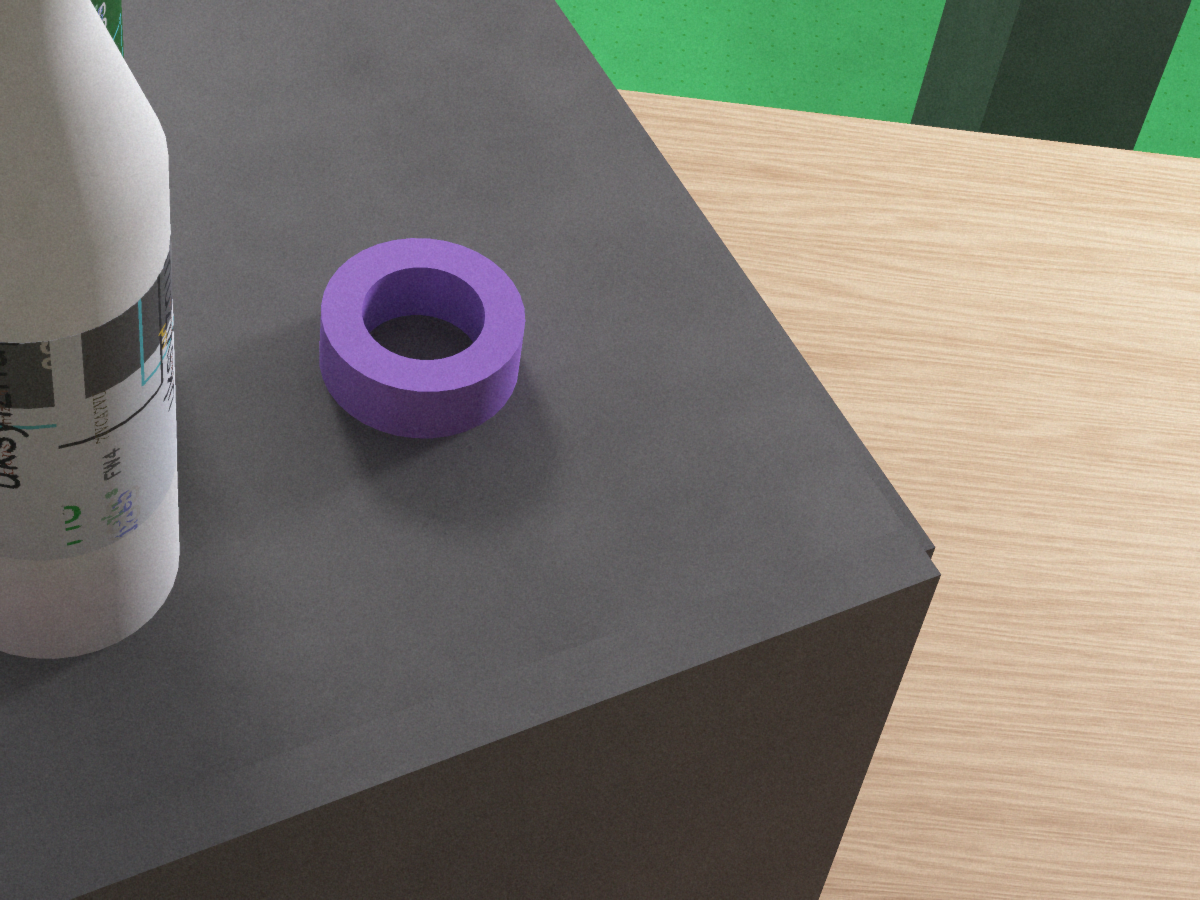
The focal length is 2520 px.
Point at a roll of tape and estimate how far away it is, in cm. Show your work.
Location: (416, 383)
Edges: (320, 334), (521, 342)
Apparent span = sqrt((521 - 320)**2 + (342 - 334)**2) = 201 px
True span ~ 5.2 cm
Depth = focal length * true span / apparent span = 2520 * 5.2 / 201 = 65.2 cm
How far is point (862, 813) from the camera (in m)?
0.91
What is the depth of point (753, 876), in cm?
73.7
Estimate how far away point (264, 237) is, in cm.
68.8
